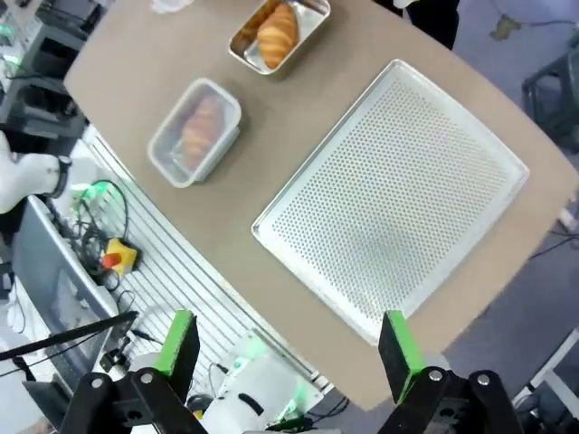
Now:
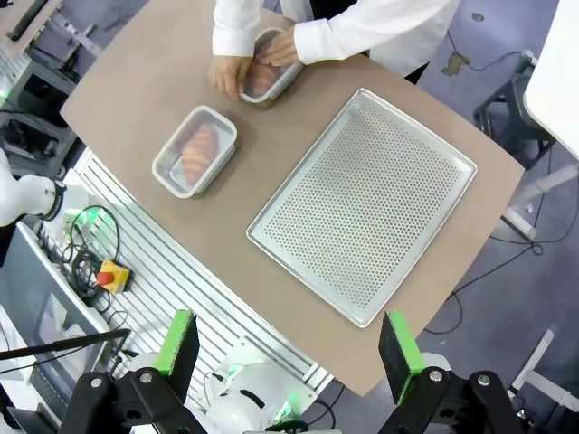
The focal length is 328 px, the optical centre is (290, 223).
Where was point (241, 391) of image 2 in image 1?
[239, 396]
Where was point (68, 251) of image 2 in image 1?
[77, 228]
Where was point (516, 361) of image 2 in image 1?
[539, 356]
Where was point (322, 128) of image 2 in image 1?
[345, 107]
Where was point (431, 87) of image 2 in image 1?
[477, 53]
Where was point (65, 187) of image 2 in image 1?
[71, 162]
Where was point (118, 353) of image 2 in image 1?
[126, 334]
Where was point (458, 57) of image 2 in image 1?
[507, 21]
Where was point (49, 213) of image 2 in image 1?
[54, 192]
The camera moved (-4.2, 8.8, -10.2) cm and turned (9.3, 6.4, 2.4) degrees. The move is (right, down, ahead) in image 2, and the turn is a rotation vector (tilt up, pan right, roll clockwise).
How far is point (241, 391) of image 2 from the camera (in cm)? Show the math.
Match in image 1: (239, 396)
Lens distortion: too large to triangulate
Depth ≈ 59.4 cm
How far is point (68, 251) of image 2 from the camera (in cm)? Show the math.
Match in image 1: (77, 228)
Lens distortion: too large to triangulate
Depth ≈ 90.3 cm
